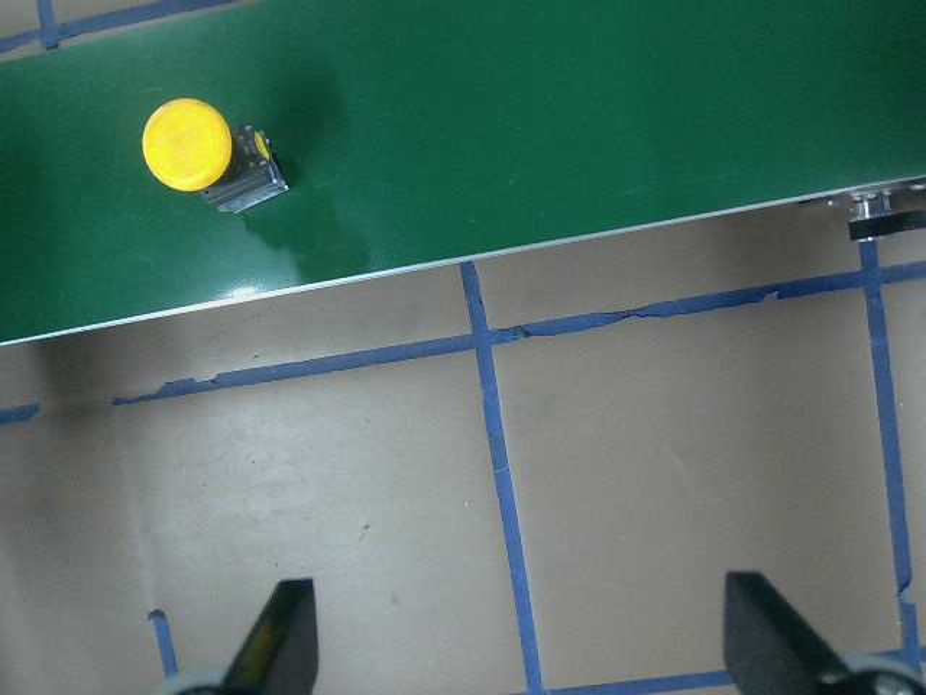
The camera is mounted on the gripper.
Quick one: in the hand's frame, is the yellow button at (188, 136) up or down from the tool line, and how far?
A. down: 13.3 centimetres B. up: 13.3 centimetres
B
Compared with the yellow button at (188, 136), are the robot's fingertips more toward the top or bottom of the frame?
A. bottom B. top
A
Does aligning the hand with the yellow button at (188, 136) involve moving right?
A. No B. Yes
A
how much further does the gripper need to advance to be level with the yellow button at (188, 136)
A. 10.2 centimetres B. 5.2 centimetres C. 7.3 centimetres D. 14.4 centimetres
D
